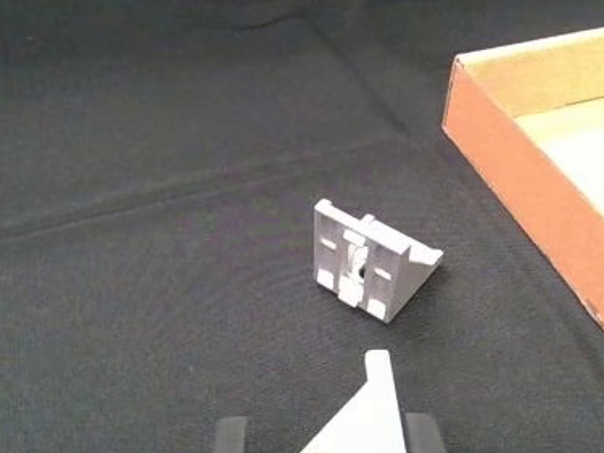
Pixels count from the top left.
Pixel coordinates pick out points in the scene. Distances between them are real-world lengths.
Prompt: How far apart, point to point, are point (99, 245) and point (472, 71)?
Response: 18.0 centimeters

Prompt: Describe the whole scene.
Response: A small silver-grey angled bracket sits on a dark cloth-covered surface. Part of an open cardboard box is visible on the right, and a pale triangular piece sticks up at the bottom edge between two grey tips that look like gripper fingers.

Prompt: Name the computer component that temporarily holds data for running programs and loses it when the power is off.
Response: RAM

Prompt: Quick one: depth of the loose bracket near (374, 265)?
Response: 21.5 centimeters

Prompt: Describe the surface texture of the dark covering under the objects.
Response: Woven fabric with some creases

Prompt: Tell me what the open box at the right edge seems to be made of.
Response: Cardboard

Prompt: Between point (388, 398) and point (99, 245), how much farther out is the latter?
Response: 9.6 centimeters

